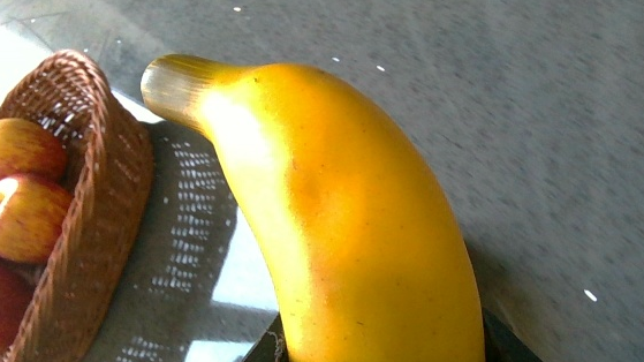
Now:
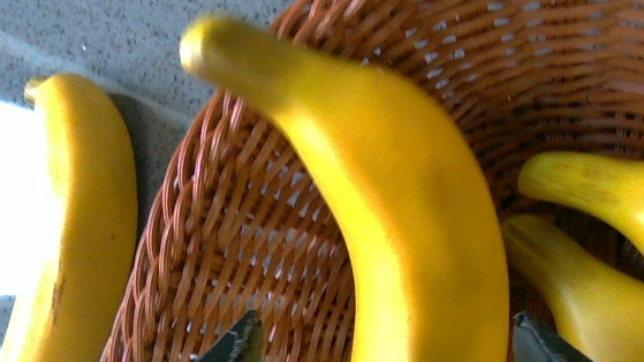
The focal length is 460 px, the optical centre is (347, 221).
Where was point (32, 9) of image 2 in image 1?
hidden
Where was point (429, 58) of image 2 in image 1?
out of view
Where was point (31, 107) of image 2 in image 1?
hidden
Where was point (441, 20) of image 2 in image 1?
out of view
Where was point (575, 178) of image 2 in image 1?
out of view
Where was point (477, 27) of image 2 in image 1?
out of view
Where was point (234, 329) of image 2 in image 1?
on the gripper
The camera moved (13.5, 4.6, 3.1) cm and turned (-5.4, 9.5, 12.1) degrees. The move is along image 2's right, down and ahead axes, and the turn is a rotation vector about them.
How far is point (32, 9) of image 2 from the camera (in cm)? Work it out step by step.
In image 1: hidden, so can't triangulate
Depth by eye ≈ 27.1 cm
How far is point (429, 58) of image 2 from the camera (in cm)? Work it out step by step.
In image 1: out of view, so can't triangulate
Depth by eye ≈ 13.3 cm
